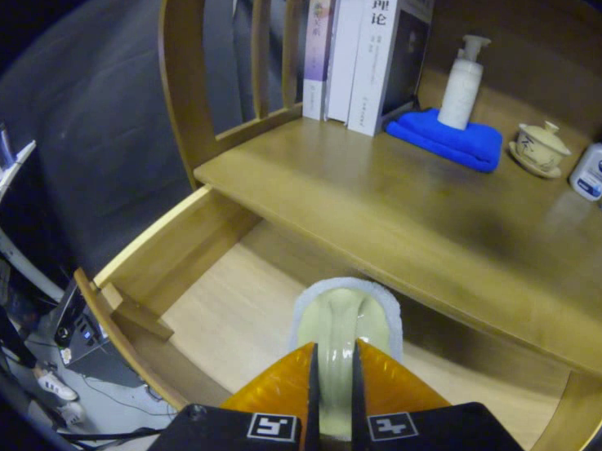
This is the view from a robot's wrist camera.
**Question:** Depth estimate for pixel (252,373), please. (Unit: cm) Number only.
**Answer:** 20.2

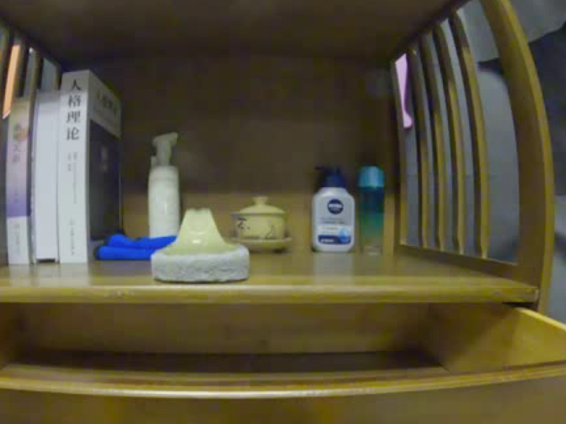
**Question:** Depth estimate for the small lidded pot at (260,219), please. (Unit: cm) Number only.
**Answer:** 53.3

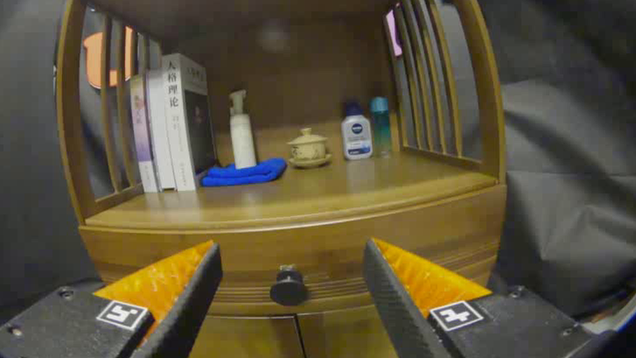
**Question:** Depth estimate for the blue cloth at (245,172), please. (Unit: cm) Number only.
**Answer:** 52.1

